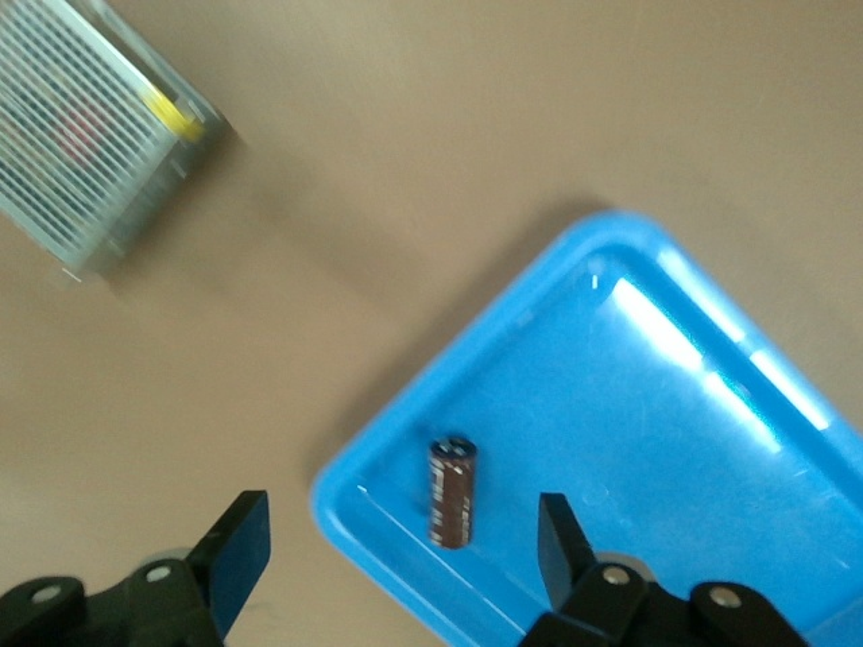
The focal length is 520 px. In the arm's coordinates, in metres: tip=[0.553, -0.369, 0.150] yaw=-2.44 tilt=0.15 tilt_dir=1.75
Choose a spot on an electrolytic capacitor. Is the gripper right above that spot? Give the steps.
Electrolytic capacitor: pixel (453, 491)
Spot straight below the gripper: (433, 396)
Error right in the picture ≈ 0.011 m
Error up in the picture ≈ -0.059 m
Picture right, in the arm's axes = (cos(yaw), sin(yaw)) = (cos(-2.44), sin(-2.44)) = (-0.764, -0.645)
Picture up, in the arm's axes = (-sin(yaw), cos(yaw)) = (0.645, -0.764)
Move = error right × picture right + error up × picture up = 0.011 × (-0.764, -0.645) + (-0.059) × (0.645, -0.764) = (-0.046, 0.038) m
Target = tip + move = (0.553, -0.369) + (-0.046, 0.038) = (0.507, -0.331) m
Distance to move = √((-0.046)² + 0.038²) = 0.060 m
Lined up (within 0.02 m)? 0.060 ≥ 0.02, so no
